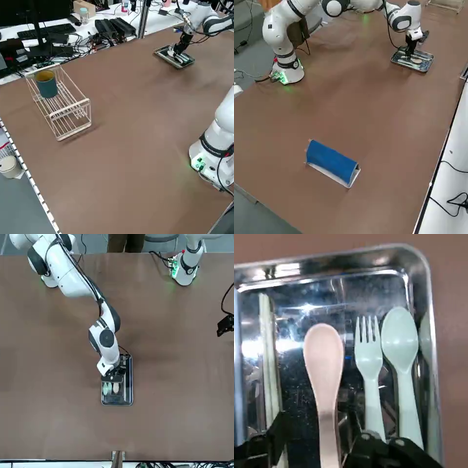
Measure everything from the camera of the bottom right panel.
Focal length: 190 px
I need to know which of the tray at [318, 256] and the pink spoon at [323, 360] is closer to the gripper fingertips. Answer in JSON.
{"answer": "pink spoon"}
